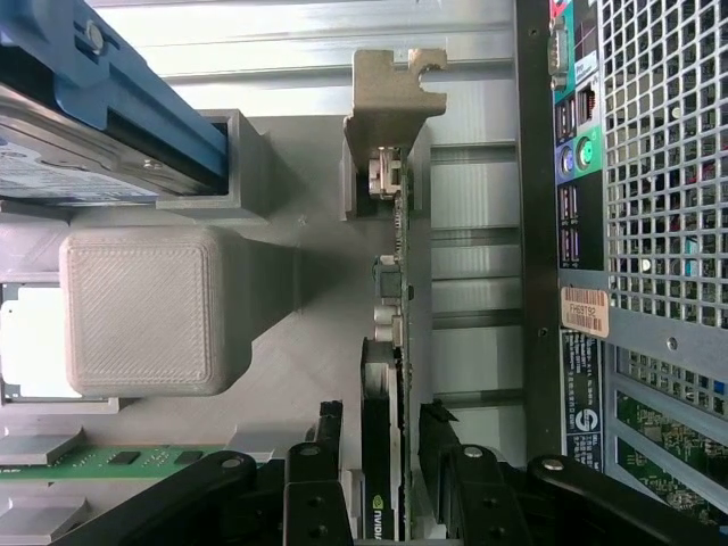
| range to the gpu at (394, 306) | 141mm |
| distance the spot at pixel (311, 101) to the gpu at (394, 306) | 124mm |
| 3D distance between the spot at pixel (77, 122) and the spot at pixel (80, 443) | 181mm |
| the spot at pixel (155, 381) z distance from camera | 72mm |
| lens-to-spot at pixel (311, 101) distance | 214mm |
